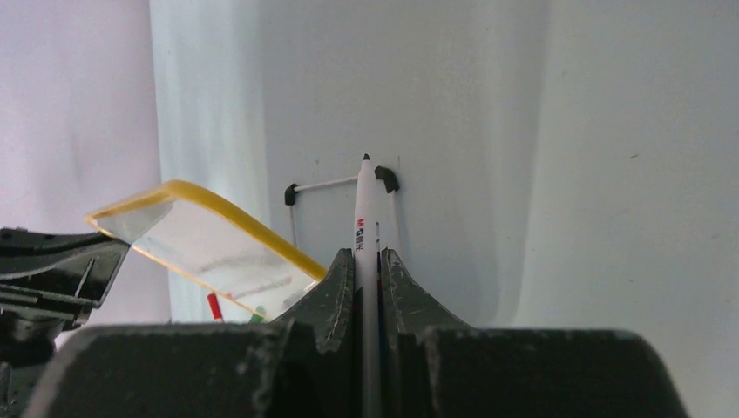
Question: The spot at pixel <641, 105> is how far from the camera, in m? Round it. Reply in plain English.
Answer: The spot at pixel <641, 105> sits 0.18 metres from the camera.

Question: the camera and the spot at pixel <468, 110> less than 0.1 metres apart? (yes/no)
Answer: No

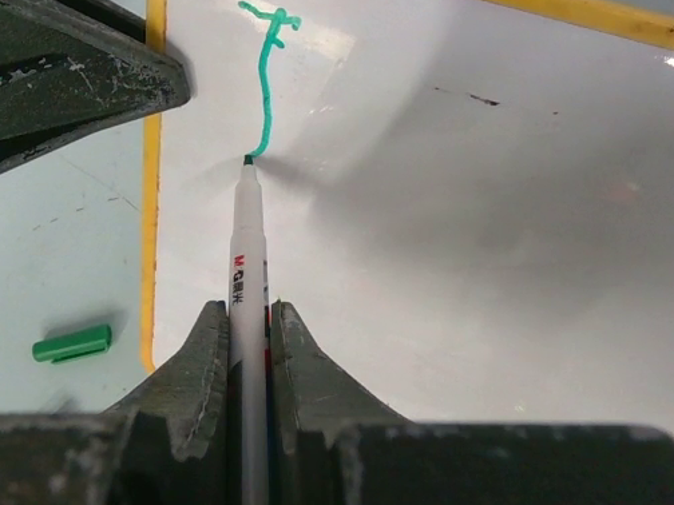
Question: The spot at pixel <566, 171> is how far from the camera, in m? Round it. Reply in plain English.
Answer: The spot at pixel <566, 171> sits 0.16 metres from the camera.

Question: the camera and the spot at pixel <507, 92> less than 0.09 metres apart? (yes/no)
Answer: No

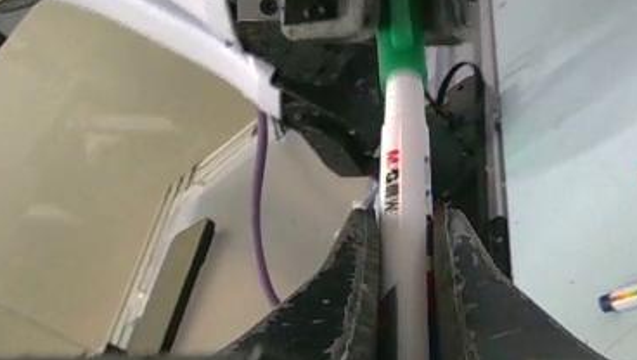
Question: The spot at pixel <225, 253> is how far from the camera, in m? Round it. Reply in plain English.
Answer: The spot at pixel <225, 253> sits 0.81 metres from the camera.

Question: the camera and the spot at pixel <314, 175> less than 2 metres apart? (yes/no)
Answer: Yes

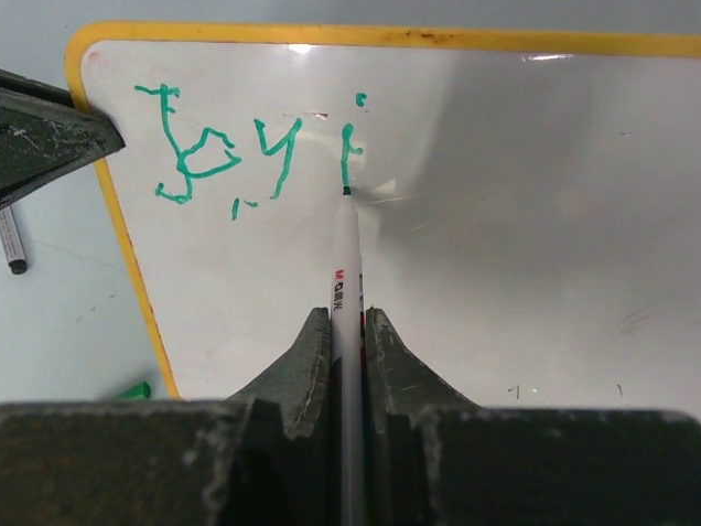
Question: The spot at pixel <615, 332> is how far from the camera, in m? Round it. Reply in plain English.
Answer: The spot at pixel <615, 332> sits 0.20 metres from the camera.

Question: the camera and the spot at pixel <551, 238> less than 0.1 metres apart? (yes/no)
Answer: No

